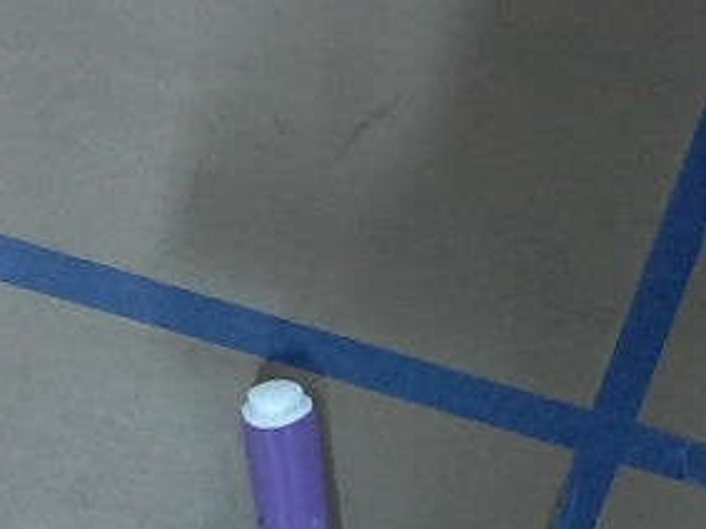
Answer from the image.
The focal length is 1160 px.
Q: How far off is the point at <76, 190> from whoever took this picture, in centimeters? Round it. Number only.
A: 24
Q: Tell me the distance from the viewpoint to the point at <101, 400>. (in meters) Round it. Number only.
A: 0.25
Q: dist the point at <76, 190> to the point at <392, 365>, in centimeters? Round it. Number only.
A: 8
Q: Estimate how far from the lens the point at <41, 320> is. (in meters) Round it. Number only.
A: 0.25
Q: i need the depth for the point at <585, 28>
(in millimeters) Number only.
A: 232
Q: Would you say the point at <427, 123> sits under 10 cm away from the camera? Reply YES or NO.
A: NO.
